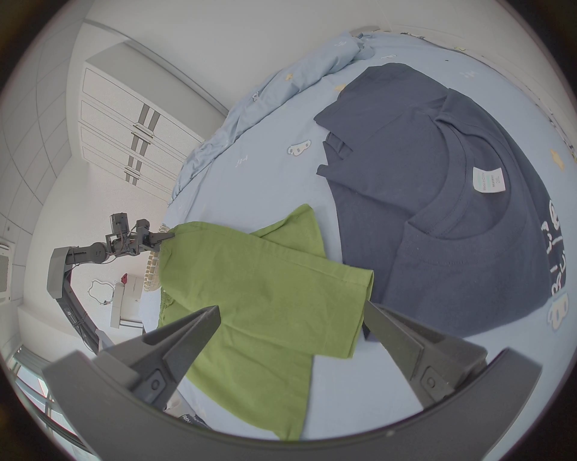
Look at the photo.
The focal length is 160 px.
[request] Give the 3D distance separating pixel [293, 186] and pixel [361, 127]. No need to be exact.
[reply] Roughly 14 cm.
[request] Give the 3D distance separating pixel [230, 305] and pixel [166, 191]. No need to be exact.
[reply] Roughly 238 cm.
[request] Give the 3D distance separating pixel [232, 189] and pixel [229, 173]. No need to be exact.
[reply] Roughly 11 cm.
